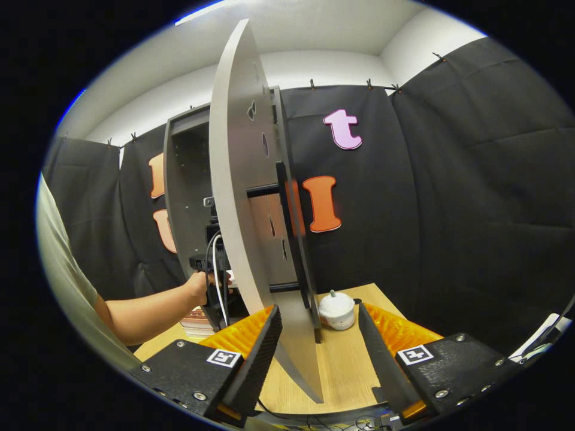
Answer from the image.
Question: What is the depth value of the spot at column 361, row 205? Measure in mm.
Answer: 938mm.

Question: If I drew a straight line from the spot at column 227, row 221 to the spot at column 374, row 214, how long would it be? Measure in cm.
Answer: 95.7cm.

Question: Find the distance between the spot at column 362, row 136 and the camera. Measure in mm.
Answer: 931mm.

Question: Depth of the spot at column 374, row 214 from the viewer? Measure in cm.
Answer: 93.4cm.

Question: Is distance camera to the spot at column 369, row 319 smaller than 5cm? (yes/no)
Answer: No.

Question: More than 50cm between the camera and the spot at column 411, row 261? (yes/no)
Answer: Yes.

